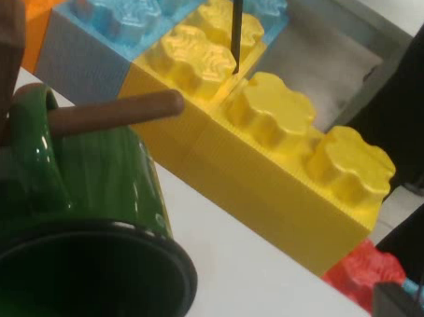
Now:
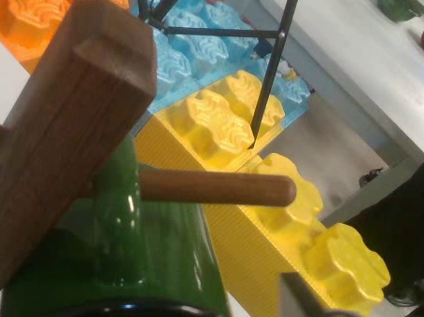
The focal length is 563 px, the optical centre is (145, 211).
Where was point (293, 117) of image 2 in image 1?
[275, 32]
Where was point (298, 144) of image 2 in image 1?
[295, 57]
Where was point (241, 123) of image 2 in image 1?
[220, 50]
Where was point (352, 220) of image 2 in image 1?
[352, 120]
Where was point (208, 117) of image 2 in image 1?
[185, 51]
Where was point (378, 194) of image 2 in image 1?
[377, 89]
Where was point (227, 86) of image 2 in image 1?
[200, 16]
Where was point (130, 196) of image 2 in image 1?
[43, 136]
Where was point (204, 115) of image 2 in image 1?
[181, 50]
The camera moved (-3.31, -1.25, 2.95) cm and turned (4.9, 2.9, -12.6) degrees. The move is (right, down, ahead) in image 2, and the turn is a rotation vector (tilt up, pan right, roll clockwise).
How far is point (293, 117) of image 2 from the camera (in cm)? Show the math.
Match in image 1: (275, 32)
Lens distortion: small
Without the rotation = (275, 32) rotated by (-4.9, -2.9, 12.6) degrees = (273, 113)
Shift in x = 273 - 293 = -20 px
Pixels from centre = 273 - 145 = 128 px
Depth = (focal length * move right - pixels from centre * move ahead) / shift = (563 * (-3.31) - 128 * 2.95) / (-20) = (-1863.53 - 377.6) / (-20) = -2241.13 / (-20) = 112.1 cm
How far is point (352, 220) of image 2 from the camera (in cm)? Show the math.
Match in image 1: (352, 120)
Lens distortion: small
Without the rotation = (352, 120) rotated by (-4.9, -2.9, 12.6) degrees = (328, 213)
Shift in x = 328 - 352 = -24 px
Pixels from centre = 328 - 145 = 183 px
Depth = (focal length * move right - pixels from centre * move ahead) / shift = (563 * (-3.31) - 183 * 2.95) / (-24) = (-1863.53 - 539.85) / (-24) = -2403.38 / (-24) = 100.1 cm
